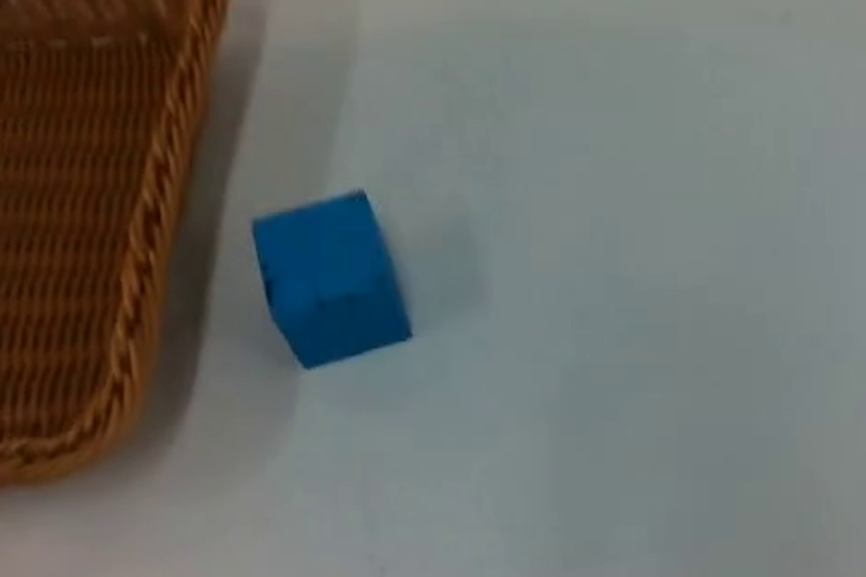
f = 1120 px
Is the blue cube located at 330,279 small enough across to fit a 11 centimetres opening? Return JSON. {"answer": true}
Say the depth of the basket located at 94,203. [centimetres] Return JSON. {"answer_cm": 52.5}
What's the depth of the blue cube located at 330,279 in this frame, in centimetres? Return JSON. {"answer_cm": 45.4}
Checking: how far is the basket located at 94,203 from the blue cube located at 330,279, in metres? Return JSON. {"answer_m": 0.149}
